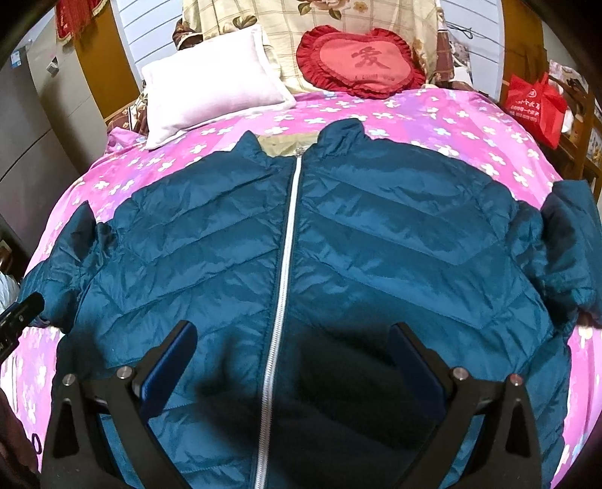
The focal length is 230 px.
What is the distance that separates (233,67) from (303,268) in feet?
2.045

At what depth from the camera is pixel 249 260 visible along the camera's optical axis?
0.196 metres

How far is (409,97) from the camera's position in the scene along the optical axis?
19.63 inches

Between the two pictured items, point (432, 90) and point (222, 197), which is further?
point (432, 90)

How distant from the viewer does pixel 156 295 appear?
18.5cm

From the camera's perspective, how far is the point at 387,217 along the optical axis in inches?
7.74

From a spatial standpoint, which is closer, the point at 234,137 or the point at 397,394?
the point at 397,394

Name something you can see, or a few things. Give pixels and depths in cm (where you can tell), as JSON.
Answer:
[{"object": "white zipper", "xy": [289, 233], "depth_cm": 20.7}, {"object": "teal quilted puffer jacket", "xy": [358, 240], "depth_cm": 18.9}, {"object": "red bag", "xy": [534, 109]}, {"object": "pink flowered bedsheet", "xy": [432, 112], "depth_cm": 40.4}]

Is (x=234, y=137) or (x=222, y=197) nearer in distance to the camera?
(x=222, y=197)

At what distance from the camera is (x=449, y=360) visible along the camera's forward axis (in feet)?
0.364

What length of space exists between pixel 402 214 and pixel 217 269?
17.6 cm

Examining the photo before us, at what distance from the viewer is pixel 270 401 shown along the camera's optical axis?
0.120 meters

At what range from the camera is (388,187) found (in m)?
0.217

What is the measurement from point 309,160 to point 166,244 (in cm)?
19.0

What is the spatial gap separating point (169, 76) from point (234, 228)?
63.4 centimetres

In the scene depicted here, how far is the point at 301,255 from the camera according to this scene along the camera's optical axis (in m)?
0.191

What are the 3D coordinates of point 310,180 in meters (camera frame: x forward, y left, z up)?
(0.239, -0.021, 0.082)

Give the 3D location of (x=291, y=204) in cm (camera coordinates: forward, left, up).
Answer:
(22.6, -0.1, 5.2)
